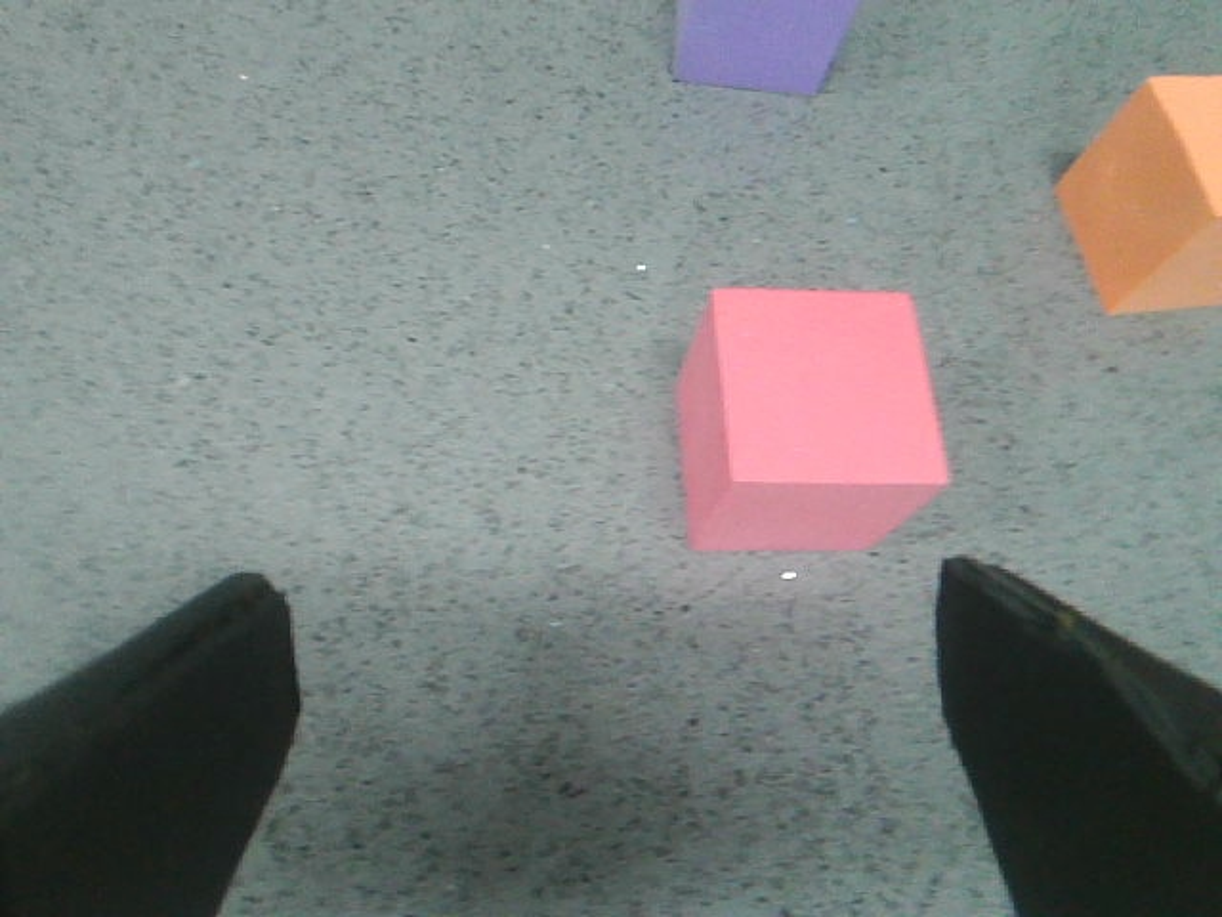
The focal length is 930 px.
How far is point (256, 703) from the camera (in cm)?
9.7
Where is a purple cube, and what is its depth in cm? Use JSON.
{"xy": [762, 42], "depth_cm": 36.4}
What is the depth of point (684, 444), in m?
0.303
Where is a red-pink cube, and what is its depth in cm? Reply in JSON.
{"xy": [810, 411], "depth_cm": 25.4}
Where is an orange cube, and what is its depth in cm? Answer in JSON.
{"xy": [1156, 195], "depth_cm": 32.9}
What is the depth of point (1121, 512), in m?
0.322
